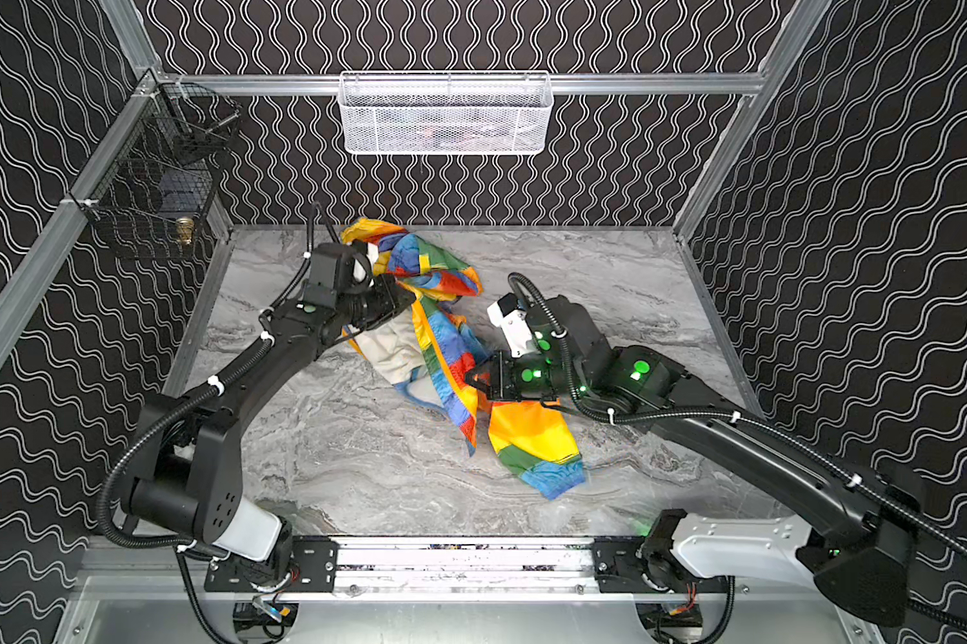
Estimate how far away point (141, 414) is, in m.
0.449
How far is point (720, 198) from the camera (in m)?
1.121
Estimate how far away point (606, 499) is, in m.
0.823
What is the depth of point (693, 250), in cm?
123.6
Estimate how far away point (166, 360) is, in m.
1.015
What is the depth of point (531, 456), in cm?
80.8
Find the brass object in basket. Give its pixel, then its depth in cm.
(184, 223), 82.4 cm
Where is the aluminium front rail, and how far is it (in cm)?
(408, 572), 76.2 cm
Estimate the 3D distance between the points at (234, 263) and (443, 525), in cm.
75.3
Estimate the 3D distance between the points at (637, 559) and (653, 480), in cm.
14.1
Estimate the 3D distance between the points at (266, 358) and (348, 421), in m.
0.409
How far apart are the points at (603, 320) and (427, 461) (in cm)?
48.9
